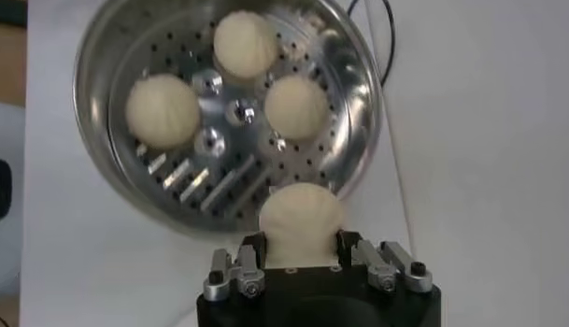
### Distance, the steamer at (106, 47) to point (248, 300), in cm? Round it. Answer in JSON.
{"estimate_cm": 29}

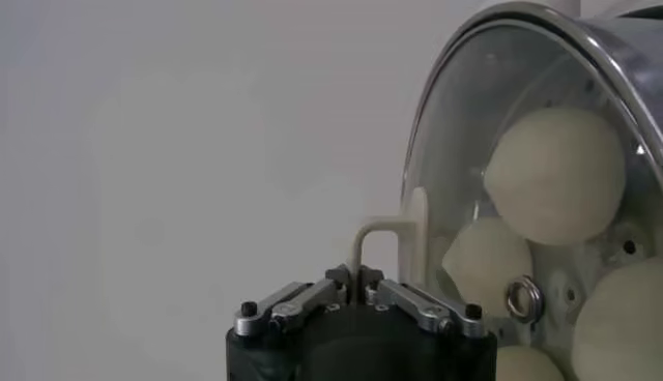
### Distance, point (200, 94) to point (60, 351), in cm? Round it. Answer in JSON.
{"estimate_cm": 42}

